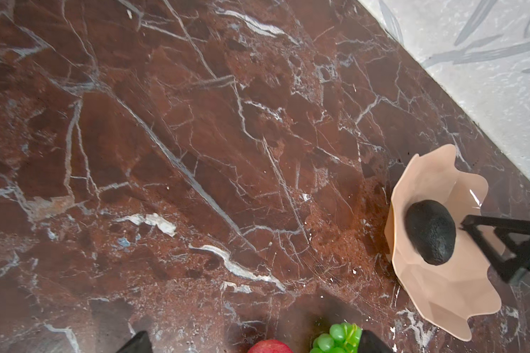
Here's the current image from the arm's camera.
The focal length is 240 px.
Reading the photo left to right like a line of English text, do you come to the dark pebbly avocado after or before the photo's centre?
after
Which direction, right or left, in the camera's frame, would you tell someone to slide the dark pebbly avocado so it sits level with the gripper side to side?
left
